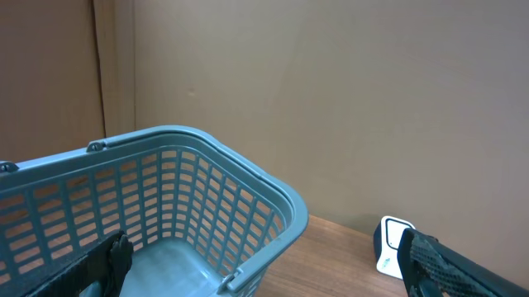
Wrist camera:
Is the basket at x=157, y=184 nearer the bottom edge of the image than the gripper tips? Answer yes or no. No.
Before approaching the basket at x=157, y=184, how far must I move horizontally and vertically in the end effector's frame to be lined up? To center the basket at x=157, y=184 on the tool axis, the gripper moves 195 millimetres left and 198 millimetres down.
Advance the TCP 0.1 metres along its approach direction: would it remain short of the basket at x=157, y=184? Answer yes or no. Yes
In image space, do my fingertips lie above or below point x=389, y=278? The fingertips appear above point x=389, y=278 in the photo.
